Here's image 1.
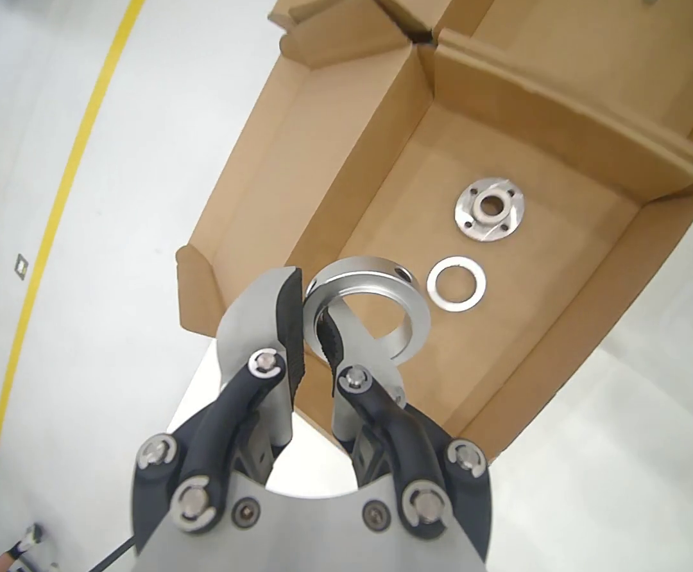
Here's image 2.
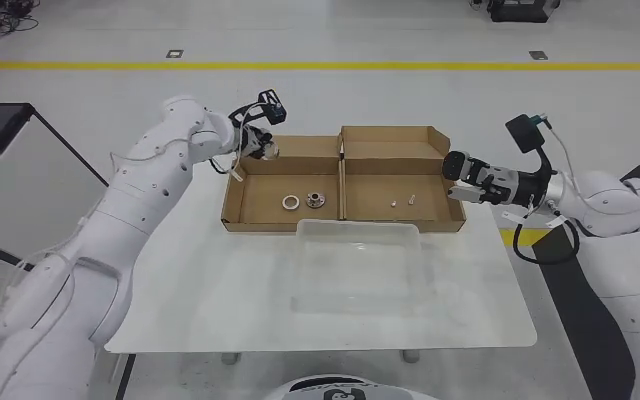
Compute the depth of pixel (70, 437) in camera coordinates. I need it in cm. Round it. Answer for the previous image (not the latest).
140
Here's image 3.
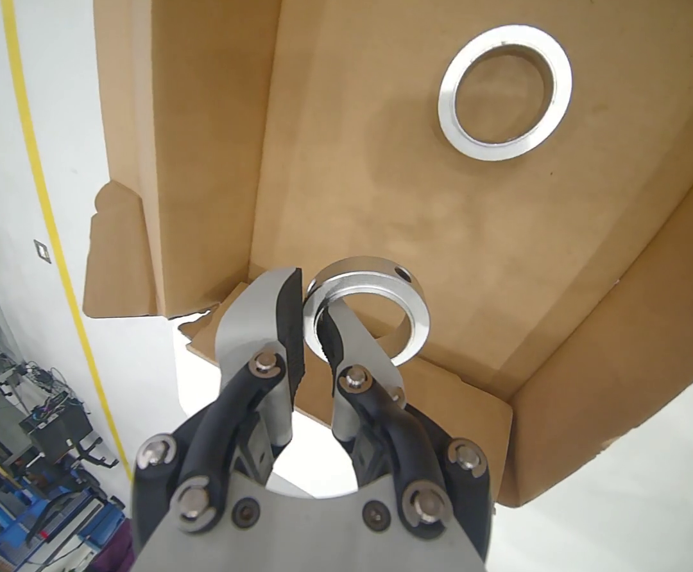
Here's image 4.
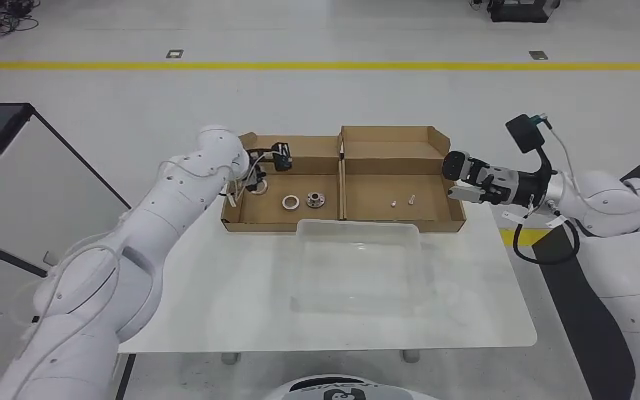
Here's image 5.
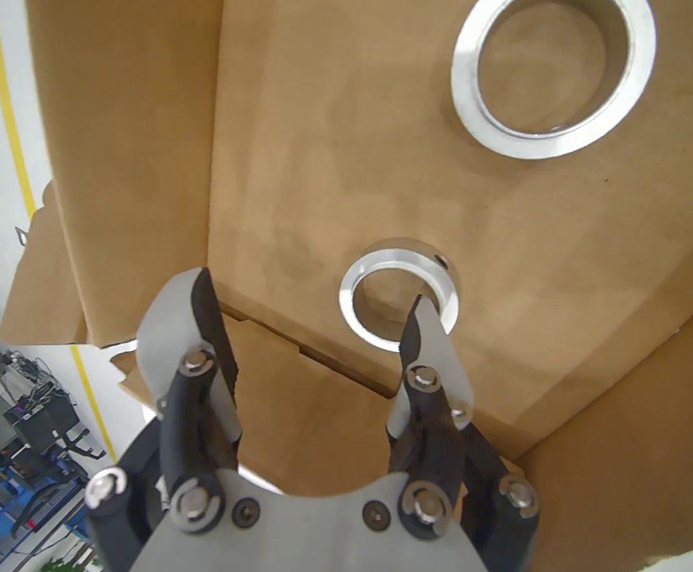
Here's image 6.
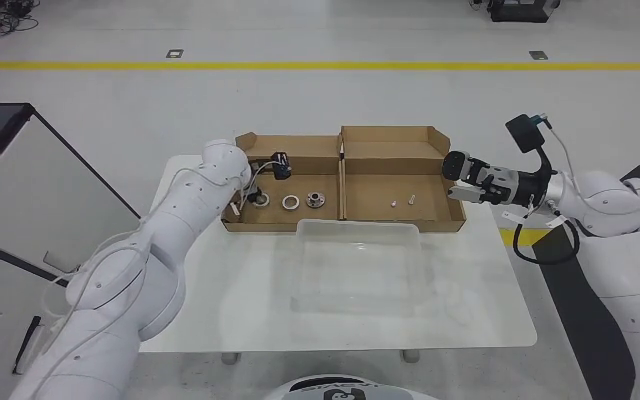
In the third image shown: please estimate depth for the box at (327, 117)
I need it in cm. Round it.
16
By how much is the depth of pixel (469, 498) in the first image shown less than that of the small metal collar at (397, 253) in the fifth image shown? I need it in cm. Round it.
6
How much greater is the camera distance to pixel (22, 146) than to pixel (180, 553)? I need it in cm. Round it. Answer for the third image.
116
